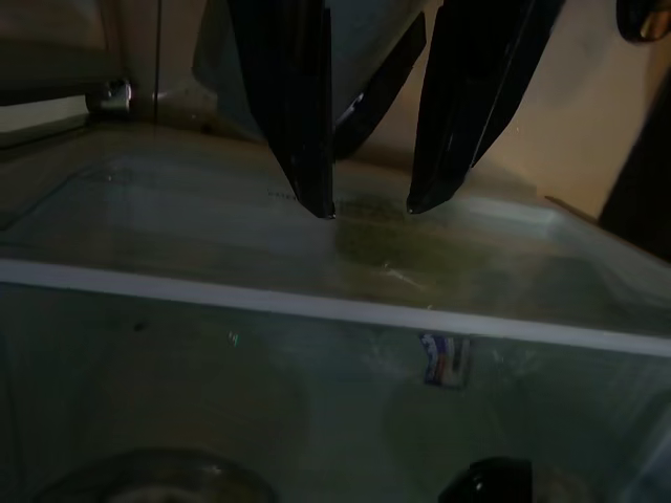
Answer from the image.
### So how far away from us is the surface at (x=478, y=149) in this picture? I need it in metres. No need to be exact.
0.08m

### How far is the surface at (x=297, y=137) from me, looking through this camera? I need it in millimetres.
81mm

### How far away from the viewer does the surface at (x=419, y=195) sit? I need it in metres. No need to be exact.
0.10m

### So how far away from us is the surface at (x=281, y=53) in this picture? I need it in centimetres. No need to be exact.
7cm

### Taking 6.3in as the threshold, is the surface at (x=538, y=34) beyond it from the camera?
nope

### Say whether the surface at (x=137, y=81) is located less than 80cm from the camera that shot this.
yep

